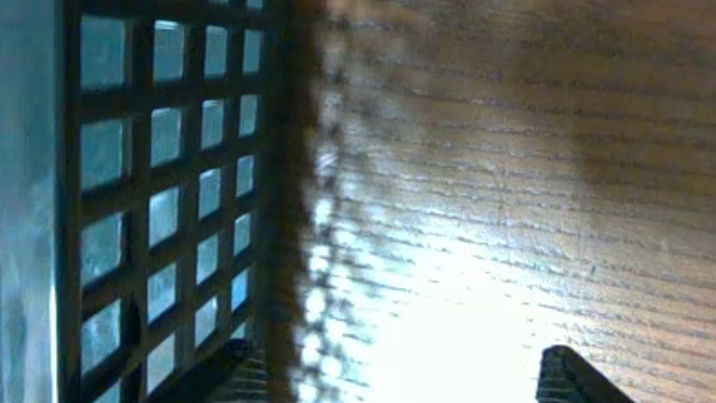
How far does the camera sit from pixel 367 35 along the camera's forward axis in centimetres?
13.4

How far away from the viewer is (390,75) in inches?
5.30

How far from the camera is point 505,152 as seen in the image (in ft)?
0.43

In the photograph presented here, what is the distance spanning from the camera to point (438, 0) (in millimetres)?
128

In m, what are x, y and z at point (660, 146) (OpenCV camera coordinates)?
(0.064, -0.011, 0.120)

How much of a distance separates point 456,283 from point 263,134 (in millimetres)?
57

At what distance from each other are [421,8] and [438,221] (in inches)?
1.92

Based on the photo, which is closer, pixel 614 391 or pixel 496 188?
pixel 614 391

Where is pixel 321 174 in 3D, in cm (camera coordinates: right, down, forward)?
(-0.9, -0.7, 14.5)

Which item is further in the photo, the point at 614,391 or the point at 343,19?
the point at 343,19

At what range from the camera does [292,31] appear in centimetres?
13.9

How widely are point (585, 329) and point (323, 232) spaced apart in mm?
66

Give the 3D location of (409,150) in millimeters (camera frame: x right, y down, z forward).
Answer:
(12, -12, 137)

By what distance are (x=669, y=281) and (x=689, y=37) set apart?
0.05 m

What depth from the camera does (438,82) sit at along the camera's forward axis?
0.431ft

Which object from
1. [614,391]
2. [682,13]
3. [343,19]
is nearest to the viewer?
[614,391]

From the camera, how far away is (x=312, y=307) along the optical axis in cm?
15.4

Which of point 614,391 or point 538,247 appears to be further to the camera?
point 538,247

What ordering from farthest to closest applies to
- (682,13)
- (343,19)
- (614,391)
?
(343,19) → (682,13) → (614,391)

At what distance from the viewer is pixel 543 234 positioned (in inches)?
5.18

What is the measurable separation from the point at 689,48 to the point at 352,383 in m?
0.11

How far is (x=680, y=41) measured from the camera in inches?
4.51
